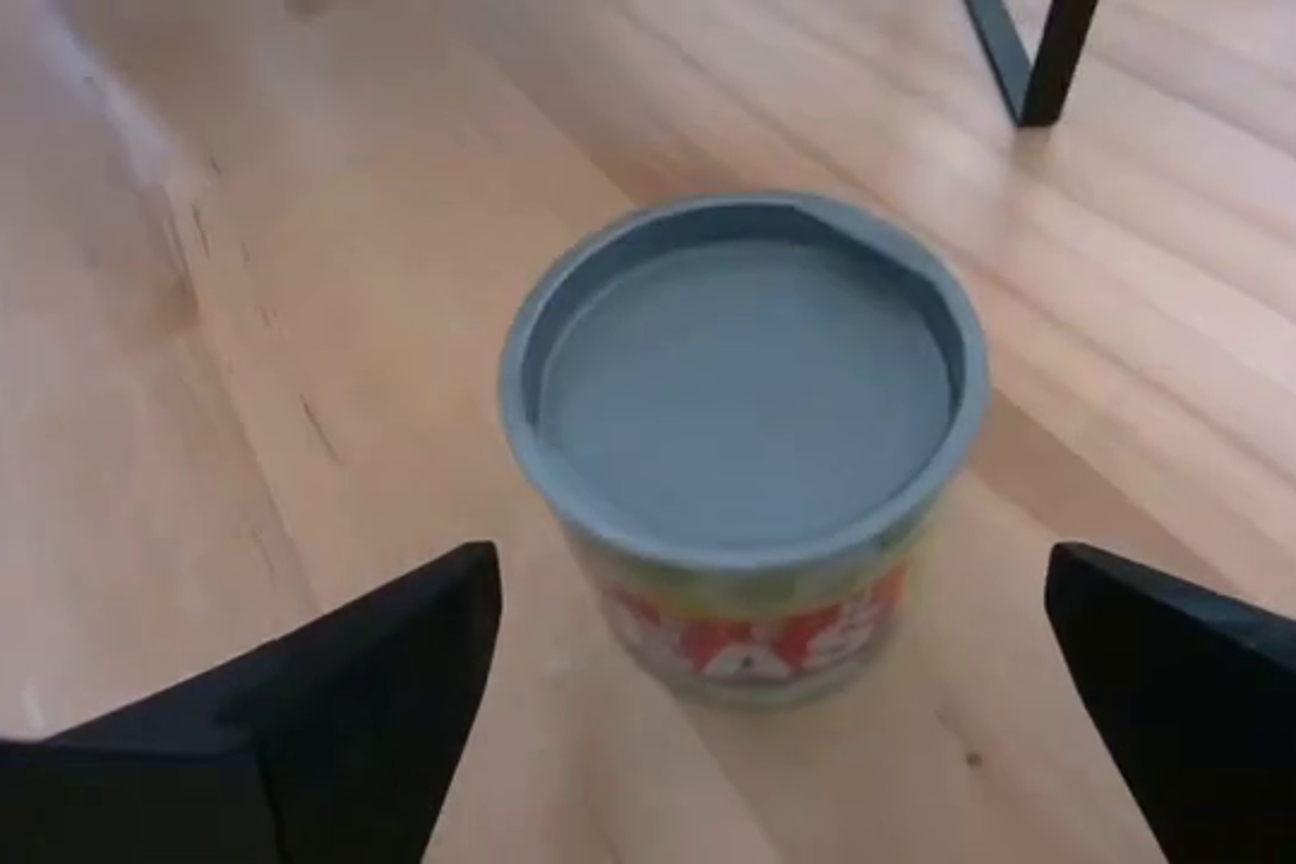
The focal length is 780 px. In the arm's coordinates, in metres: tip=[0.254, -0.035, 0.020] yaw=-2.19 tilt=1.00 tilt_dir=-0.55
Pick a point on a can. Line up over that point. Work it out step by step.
Can: at (747, 370)
Spot straight below the gripper: (787, 568)
Error right in the picture ≈ -0.004 m
Error up in the picture ≈ 0.018 m
Picture right, in the arm's axes = (cos(yaw), sin(yaw)) = (cos(-2.19), sin(-2.19)) = (-0.580, -0.814)
Picture up, in the arm's axes = (-sin(yaw), cos(yaw)) = (0.814, -0.580)
Move = error right × picture right + error up × picture up = -0.004 × (-0.580, -0.814) + 0.018 × (0.814, -0.580) = (0.017, -0.007) m
Target = tip + move = (0.254, -0.035) + (0.017, -0.007) = (0.271, -0.042) m
Distance to move = √(0.017² + (-0.007)²) = 0.018 m
Lined up before moving (within 0.02 m)? 0.018 < 0.02, so yes
